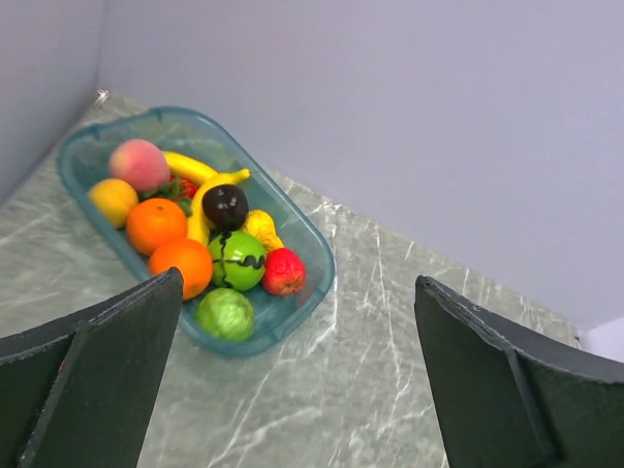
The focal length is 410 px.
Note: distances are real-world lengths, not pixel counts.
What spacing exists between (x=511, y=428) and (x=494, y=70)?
0.596m

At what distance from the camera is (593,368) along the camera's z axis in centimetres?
6.6

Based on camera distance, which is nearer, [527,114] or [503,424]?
[503,424]

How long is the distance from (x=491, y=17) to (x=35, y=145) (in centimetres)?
62.8

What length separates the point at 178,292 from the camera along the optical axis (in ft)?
0.484

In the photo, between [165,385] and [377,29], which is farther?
[377,29]

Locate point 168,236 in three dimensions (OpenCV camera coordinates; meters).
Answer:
(-0.180, 0.003, 0.508)

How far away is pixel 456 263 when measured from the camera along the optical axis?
0.872 meters

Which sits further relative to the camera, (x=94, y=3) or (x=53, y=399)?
(x=94, y=3)

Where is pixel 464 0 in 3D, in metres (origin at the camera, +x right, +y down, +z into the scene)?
(0.192, -0.294, 0.503)

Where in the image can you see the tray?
(75, 154)

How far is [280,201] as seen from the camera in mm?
618

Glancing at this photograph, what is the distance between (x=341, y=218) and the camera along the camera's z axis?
0.775m

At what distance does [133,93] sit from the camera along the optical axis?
2.243 ft

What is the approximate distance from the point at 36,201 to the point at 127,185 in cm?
11.7

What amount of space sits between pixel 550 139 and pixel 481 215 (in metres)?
0.187

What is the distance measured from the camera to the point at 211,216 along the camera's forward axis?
1.806 ft

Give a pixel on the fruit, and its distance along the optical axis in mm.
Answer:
(238,257), 520 mm

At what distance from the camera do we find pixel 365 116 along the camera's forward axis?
649mm
